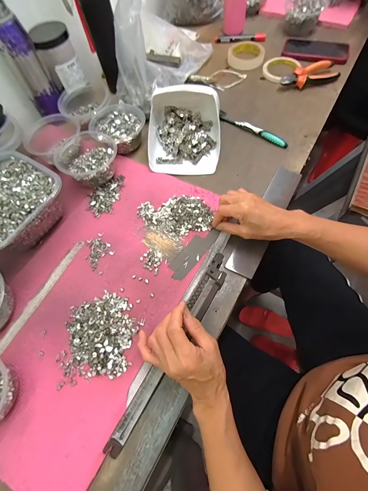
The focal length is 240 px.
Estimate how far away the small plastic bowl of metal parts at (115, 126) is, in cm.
53.4
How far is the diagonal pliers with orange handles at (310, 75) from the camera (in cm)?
59.4
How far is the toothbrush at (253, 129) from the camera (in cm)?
53.7
